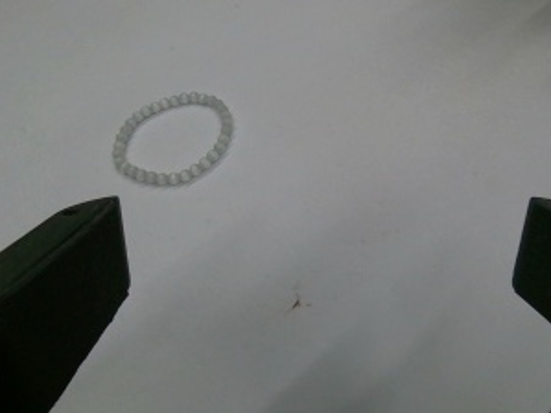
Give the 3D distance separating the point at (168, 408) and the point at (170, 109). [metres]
0.153
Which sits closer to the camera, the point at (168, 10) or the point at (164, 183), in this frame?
point at (164, 183)
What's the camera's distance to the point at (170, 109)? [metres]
0.226
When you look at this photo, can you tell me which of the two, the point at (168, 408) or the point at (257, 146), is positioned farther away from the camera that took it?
point at (257, 146)
